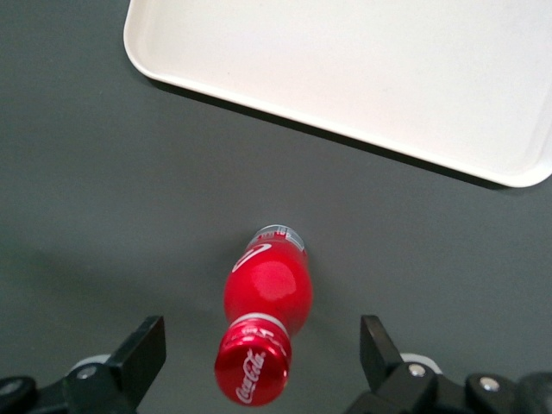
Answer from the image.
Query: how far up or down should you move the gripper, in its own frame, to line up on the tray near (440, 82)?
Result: 143 millimeters up
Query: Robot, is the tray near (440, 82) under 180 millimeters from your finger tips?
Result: No
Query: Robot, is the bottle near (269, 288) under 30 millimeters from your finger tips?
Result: Yes
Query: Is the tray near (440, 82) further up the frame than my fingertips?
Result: Yes
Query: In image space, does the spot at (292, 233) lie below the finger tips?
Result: No
